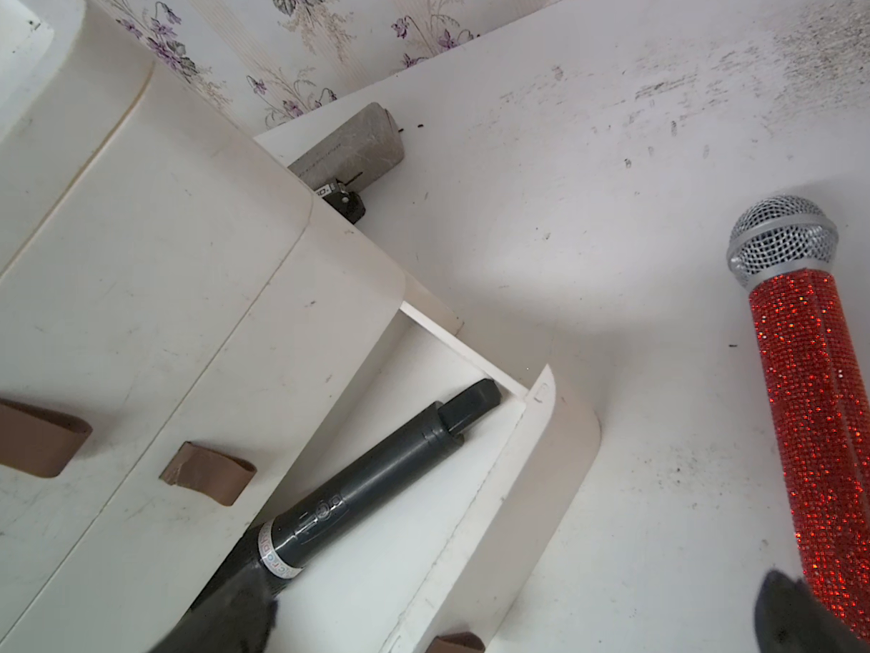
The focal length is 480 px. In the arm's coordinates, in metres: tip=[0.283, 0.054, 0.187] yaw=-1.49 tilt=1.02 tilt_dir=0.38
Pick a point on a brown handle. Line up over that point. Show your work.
Brown handle: at (30, 439)
Spot straight below the gripper: (661, 600)
Error right in the picture: about -0.201 m
Error up in the picture: about 0.049 m
Picture right, in the arm's axes = (cos(yaw), sin(yaw)) = (cos(-1.49), sin(-1.49)) = (0.081, -0.997)
Picture up, in the arm's axes = (-sin(yaw), cos(yaw)) = (0.997, 0.081)
Move = error right * picture right + error up * picture up = -0.201 * (0.081, -0.997) + 0.049 * (0.997, 0.081) = (0.033, 0.204) m
Target = tip + move = (0.283, 0.054) + (0.033, 0.204) = (0.316, 0.258) m
Length of the move = sqrt(0.033^2 + 0.204^2) = 0.207 m
Lined up before the move (within 0.02 m)? 0.207 >= 0.02, so no
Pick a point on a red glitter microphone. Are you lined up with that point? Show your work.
Red glitter microphone: at (854, 552)
Spot straight below the gripper: (661, 600)
Error right in the picture: about 0.082 m
Error up in the picture: about 0.015 m
Picture right, in the arm's axes = (cos(yaw), sin(yaw)) = (cos(-1.49), sin(-1.49)) = (0.081, -0.997)
Picture up, in the arm's axes = (-sin(yaw), cos(yaw)) = (0.997, 0.081)
Move = error right * picture right + error up * picture up = 0.082 * (0.081, -0.997) + 0.015 * (0.997, 0.081) = (0.022, -0.081) m
Target = tip + move = (0.283, 0.054) + (0.022, -0.081) = (0.305, -0.027) m
Length of the move = sqrt(0.022^2 + (-0.081)^2) = 0.084 m
Lined up (within 0.02 m)? 0.084 >= 0.02, so no
